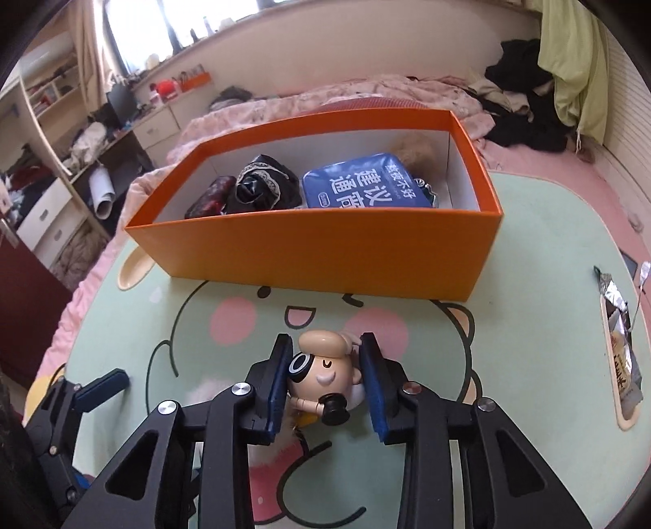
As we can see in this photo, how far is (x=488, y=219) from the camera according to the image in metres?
0.080

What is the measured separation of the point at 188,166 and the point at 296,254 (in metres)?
0.173

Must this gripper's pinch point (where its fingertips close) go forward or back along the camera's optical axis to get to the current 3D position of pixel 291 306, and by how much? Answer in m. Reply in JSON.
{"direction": "forward", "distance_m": 0.025}

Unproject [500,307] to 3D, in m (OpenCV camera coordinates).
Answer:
(0.104, 0.018, 0.123)

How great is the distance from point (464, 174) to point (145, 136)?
62.76 inches

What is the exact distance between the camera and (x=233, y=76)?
102.1 cm

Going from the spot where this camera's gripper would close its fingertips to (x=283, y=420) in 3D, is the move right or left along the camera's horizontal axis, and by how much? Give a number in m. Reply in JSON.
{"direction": "left", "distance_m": 0.019}

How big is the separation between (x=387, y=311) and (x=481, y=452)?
97mm

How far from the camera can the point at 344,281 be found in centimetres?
14.1

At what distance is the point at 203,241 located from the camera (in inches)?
5.30

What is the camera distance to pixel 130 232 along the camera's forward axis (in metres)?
0.149

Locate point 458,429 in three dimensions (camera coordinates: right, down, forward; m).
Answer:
(0.043, 0.049, 0.062)

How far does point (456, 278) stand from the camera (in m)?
0.116

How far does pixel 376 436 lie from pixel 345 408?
2.8 cm

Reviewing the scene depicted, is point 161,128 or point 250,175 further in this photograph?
point 161,128

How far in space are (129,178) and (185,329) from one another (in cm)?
172.3

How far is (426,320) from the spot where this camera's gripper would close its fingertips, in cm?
5.7

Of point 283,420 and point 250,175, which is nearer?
point 283,420

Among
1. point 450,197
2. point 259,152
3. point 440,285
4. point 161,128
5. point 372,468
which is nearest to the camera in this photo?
point 372,468

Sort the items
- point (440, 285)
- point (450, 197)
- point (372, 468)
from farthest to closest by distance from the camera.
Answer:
point (450, 197), point (440, 285), point (372, 468)

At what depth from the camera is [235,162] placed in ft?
0.736

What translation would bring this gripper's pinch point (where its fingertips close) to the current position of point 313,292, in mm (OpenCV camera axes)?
(-8, -27, 28)

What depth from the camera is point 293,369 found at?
0.095 metres

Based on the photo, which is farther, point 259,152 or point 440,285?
point 259,152

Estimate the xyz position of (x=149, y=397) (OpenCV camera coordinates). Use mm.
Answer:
(-124, 84, 131)

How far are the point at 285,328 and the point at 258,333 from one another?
18mm

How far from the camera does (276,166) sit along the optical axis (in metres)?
0.183
